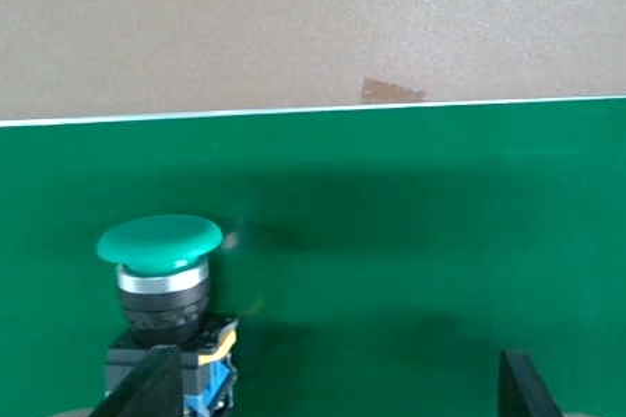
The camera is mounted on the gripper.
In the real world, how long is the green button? At full length, the green button measures close to 3.8 centimeters.
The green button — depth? The estimated depth of the green button from the camera is 17.1 centimeters.
